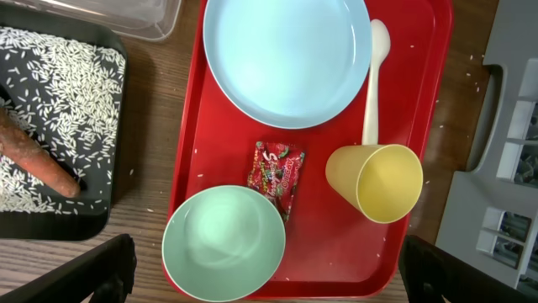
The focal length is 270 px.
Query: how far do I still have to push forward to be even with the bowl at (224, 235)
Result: Still 16.5 centimetres.
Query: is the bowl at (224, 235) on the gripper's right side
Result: No
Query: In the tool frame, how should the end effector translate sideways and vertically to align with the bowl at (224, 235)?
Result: It's 5.0 centimetres left and 14.7 centimetres down in the gripper's frame.
